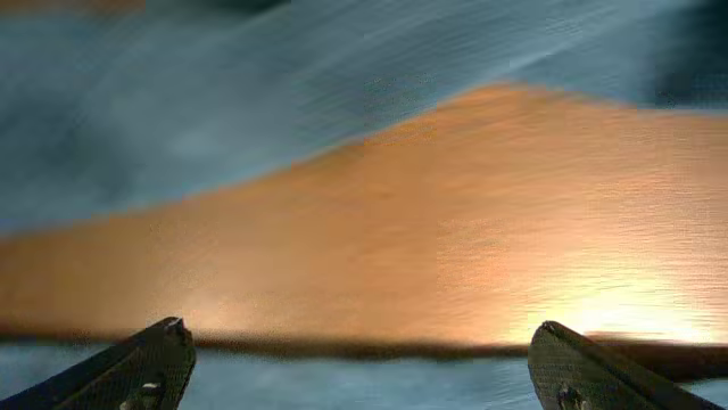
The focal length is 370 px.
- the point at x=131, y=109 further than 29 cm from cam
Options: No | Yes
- No
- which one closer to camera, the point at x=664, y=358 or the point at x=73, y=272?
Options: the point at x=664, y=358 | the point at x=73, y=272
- the point at x=664, y=358
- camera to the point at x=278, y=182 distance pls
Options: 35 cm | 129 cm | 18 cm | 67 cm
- 18 cm
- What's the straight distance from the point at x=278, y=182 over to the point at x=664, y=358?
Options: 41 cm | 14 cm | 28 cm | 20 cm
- 20 cm
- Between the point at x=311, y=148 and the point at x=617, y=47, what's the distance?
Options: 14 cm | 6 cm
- 14 cm
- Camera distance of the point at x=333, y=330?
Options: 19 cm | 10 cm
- 19 cm
